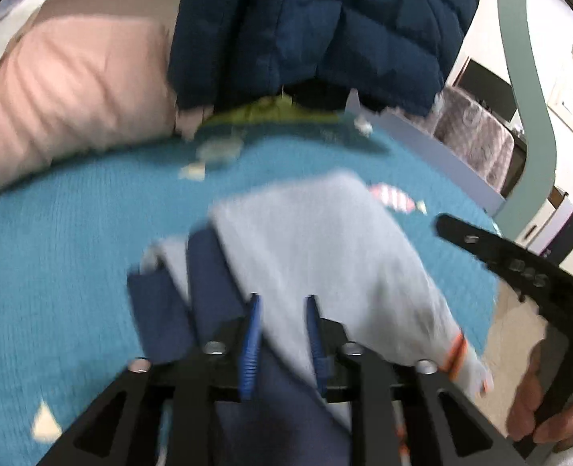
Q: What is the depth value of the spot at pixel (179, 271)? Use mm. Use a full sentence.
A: The z-distance from the camera to the spot at pixel (179, 271) is 181 mm.
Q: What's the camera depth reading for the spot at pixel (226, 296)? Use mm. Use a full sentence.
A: Relative to the camera, the spot at pixel (226, 296) sits at a depth of 172 mm.
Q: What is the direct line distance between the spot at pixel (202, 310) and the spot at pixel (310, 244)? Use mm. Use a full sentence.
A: The vector from the spot at pixel (202, 310) to the spot at pixel (310, 244) has a length of 97 mm.
